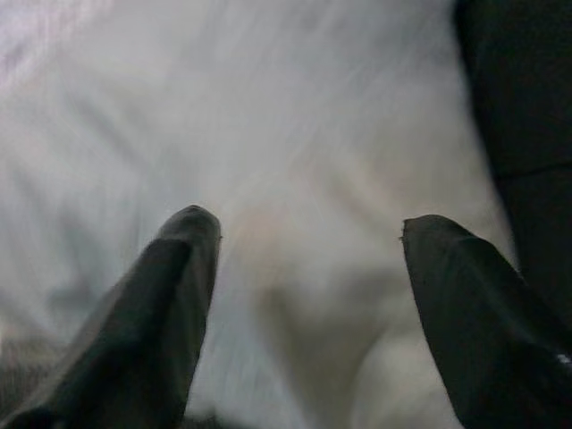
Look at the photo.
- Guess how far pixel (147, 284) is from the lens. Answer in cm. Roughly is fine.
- Approx. 6 centimeters
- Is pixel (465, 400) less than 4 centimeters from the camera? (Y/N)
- N
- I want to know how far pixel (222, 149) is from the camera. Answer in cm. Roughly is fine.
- Approx. 15 centimeters
